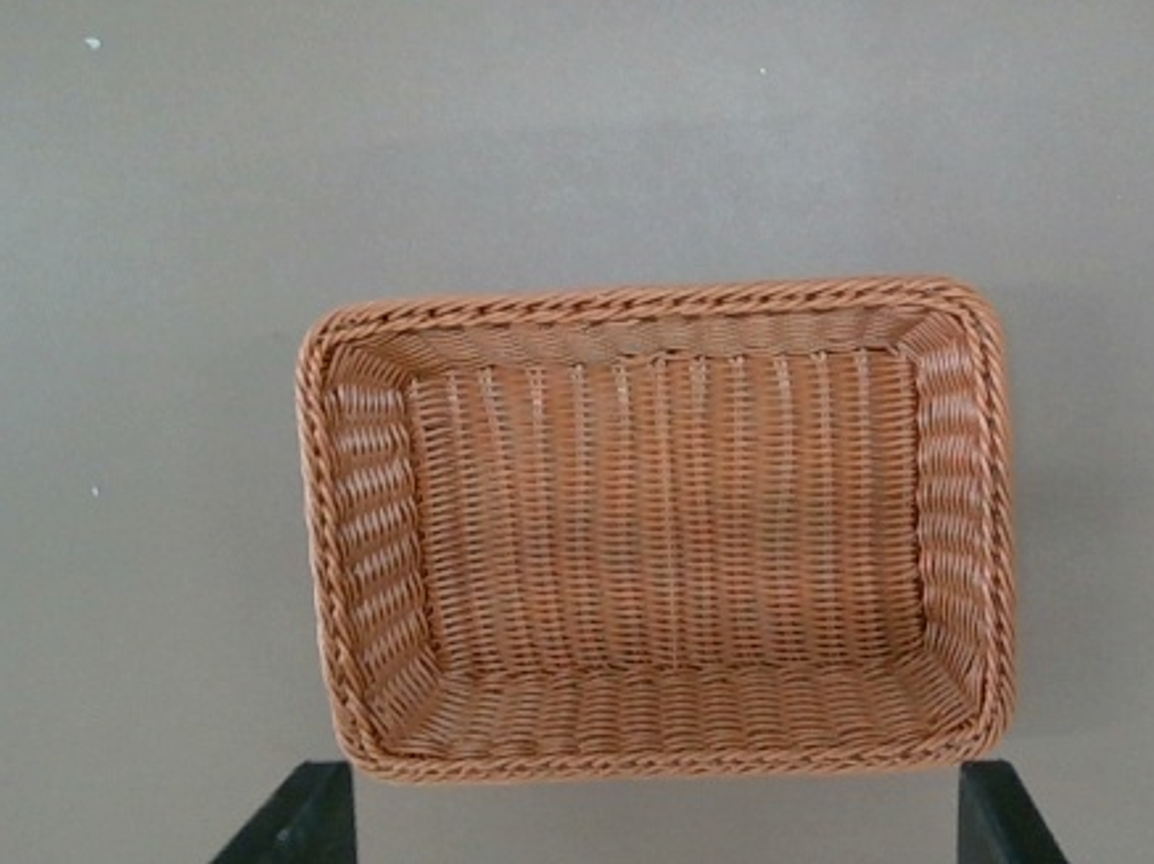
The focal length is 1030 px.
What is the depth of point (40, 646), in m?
0.576
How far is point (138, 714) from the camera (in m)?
0.579
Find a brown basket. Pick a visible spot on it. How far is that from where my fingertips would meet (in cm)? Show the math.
Where the fingertips would meet: pixel (659, 784), depth ≈ 16.4 cm
Brown basket: pixel (637, 529), depth ≈ 55.6 cm
Ahead = object depth − fingertip depth = 55.6 − 16.4 = 39.2 cm
Right of the fingertips ≈ -3.6 cm
Down from the fingertips ≈ 1.0 cm
Straight-line distance = √(ahead² + right² + down²) = √(39.2² + (-3.6)² + 1.0²) = 39.4 cm
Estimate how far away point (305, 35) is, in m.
0.538
